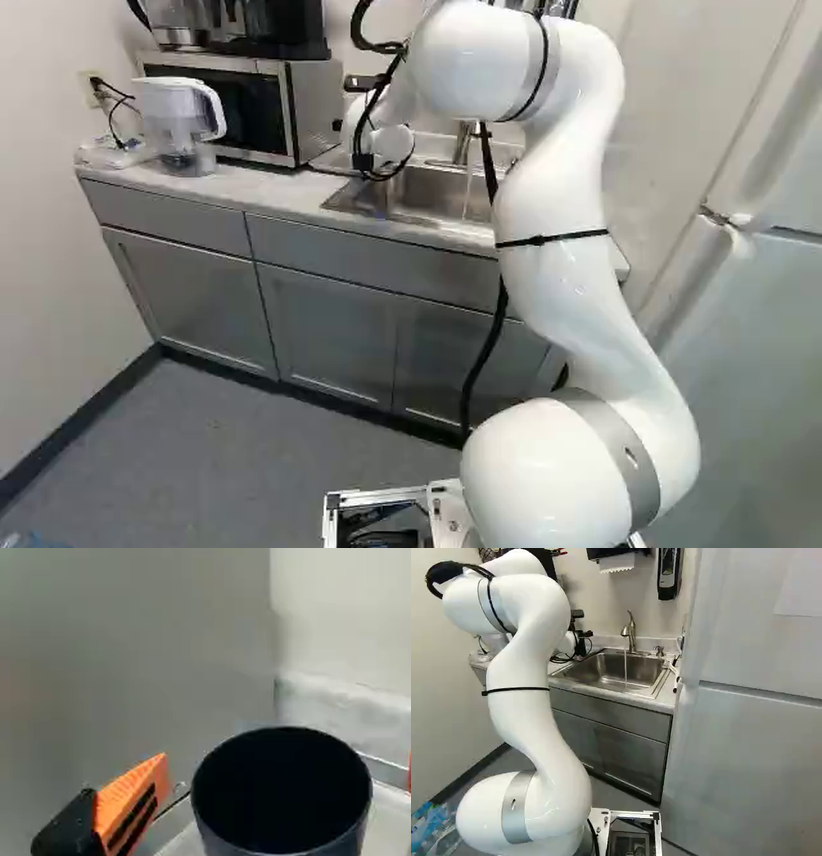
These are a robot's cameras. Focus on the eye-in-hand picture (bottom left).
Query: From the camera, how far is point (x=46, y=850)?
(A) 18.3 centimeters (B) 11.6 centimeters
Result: (B) 11.6 centimeters
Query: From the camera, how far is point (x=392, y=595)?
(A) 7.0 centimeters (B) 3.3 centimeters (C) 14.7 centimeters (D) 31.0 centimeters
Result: (D) 31.0 centimeters
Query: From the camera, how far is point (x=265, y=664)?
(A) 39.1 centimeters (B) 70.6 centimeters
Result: (A) 39.1 centimeters
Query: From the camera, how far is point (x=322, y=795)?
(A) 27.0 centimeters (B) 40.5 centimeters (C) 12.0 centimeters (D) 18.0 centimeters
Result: (D) 18.0 centimeters
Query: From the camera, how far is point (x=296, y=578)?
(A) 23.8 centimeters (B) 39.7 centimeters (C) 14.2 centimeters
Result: (B) 39.7 centimeters
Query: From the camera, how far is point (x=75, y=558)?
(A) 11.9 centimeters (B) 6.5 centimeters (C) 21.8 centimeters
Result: (C) 21.8 centimeters
